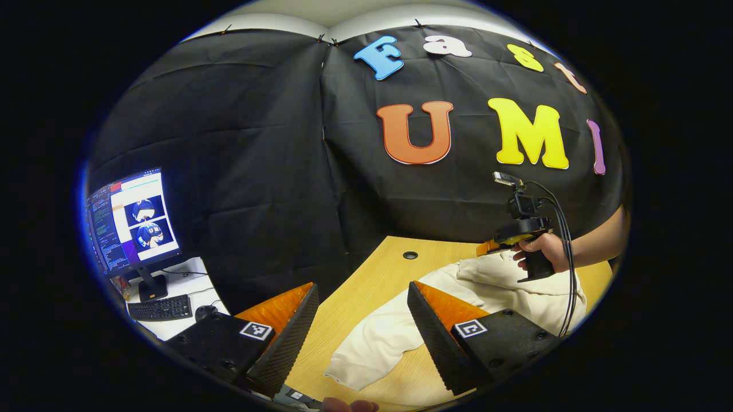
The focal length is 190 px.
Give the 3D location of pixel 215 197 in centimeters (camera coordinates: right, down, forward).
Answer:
(-53.8, -5.4, 49.5)

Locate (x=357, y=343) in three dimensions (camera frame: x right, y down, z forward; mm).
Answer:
(-13, 281, 254)

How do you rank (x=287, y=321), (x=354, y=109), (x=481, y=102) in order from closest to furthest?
(x=287, y=321) < (x=481, y=102) < (x=354, y=109)

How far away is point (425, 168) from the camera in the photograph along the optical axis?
64.9 centimetres

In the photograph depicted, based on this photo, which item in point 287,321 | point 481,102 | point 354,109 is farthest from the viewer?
point 354,109

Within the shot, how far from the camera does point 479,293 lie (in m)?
0.328

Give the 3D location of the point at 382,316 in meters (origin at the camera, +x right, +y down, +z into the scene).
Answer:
(0.038, 0.251, 0.323)

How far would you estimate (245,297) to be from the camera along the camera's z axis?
1.964 feet

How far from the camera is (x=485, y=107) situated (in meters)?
0.458

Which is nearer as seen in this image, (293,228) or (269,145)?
(269,145)

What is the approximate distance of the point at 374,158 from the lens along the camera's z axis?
0.719 m

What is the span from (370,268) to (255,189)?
0.521 m

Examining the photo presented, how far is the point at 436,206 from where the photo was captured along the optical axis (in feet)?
2.193

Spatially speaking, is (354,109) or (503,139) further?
(354,109)

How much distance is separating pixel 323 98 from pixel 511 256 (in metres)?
1.050

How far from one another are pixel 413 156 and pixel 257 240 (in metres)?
0.717

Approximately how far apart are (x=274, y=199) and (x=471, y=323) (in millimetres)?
717

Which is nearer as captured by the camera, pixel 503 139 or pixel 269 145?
pixel 503 139

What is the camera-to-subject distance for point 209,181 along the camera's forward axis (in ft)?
1.541

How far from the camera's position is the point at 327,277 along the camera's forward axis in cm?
83.3

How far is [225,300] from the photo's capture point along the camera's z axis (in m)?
0.540

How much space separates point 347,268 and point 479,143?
2.852 ft

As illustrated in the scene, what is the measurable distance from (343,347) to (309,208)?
609mm
